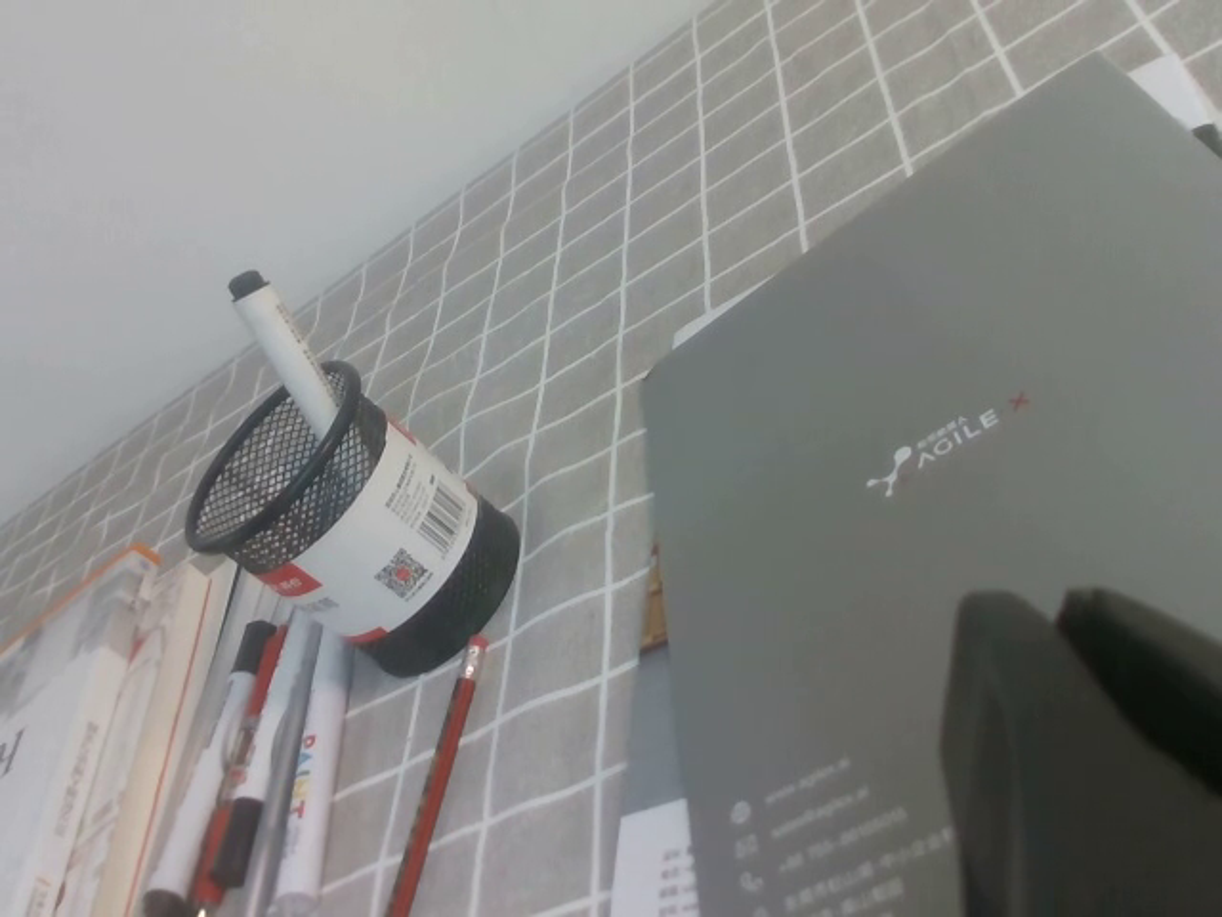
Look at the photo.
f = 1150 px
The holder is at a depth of 39.3 cm.
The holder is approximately 7.0 cm in width.
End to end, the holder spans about 11.8 cm.
